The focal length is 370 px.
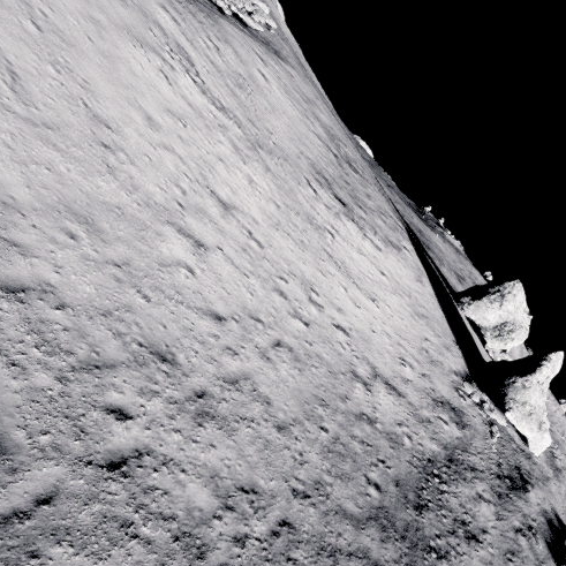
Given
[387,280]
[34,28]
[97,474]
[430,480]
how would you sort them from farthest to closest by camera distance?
[387,280], [430,480], [34,28], [97,474]

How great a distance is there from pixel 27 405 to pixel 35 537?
221 centimetres

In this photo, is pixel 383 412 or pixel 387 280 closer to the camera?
pixel 383 412

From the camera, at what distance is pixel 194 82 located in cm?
1828

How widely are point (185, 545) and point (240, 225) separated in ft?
37.6

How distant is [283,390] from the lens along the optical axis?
12507 mm

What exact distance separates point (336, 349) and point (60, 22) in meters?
15.1

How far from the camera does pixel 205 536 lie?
7.88 meters

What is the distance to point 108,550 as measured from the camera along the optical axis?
6483mm

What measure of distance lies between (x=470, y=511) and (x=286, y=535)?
1170 cm

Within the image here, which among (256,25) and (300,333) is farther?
(256,25)

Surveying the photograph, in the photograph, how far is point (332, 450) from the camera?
41.2 ft

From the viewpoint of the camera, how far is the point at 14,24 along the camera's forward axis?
11425mm

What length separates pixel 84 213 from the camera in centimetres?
1031

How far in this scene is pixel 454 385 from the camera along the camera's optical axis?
76.4ft

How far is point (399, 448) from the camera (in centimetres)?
1527

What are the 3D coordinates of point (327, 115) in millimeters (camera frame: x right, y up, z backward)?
(4774, 16897, -38975)

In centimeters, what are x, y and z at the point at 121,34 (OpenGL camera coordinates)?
(-605, 938, -1536)

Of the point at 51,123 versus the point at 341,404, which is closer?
the point at 51,123

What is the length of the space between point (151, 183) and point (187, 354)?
6.07 metres

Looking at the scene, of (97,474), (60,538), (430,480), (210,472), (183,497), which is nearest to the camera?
(60,538)

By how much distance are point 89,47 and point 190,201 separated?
18.9ft

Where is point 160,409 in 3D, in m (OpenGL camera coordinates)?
(-2.91, -3.09, -8.90)
